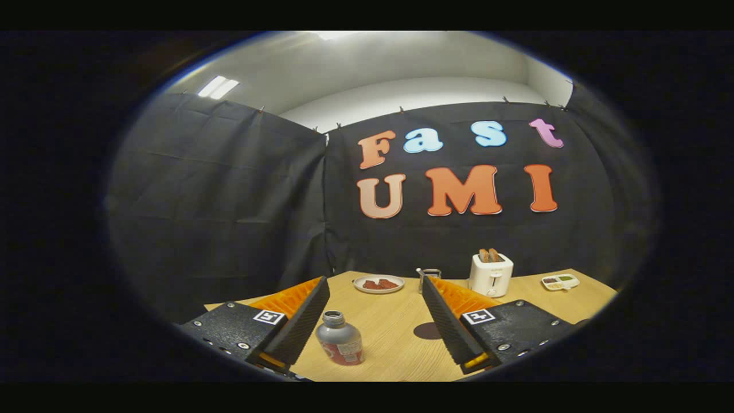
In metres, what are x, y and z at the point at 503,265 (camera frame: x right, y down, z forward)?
(0.422, 0.190, 0.473)

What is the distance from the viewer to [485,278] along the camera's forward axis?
0.494m

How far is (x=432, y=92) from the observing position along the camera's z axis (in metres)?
1.128

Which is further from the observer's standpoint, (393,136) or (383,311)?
(393,136)

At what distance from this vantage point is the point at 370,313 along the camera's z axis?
551 mm

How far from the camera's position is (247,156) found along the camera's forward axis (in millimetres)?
882

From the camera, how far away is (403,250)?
3.588 ft

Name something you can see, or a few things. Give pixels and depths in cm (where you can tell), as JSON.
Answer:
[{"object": "wooden table", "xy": [390, 321], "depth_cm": 48.2}, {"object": "dark round coaster", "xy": [428, 330], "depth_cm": 39.2}, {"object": "small grey bottle", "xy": [340, 339], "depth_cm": 24.0}, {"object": "metal cup", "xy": [428, 273]}]

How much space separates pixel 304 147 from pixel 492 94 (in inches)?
59.22

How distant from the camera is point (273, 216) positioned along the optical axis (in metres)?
1.041

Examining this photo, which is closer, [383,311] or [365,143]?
[383,311]

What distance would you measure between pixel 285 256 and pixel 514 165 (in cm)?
149.3

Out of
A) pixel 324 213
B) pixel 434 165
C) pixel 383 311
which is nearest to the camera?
pixel 383 311

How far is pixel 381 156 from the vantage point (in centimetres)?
120.8

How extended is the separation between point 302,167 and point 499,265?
131.8cm

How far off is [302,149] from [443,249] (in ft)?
4.036

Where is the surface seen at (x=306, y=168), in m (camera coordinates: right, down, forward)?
(-0.474, -0.384, 1.279)

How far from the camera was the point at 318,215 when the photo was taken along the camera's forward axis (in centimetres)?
137.0
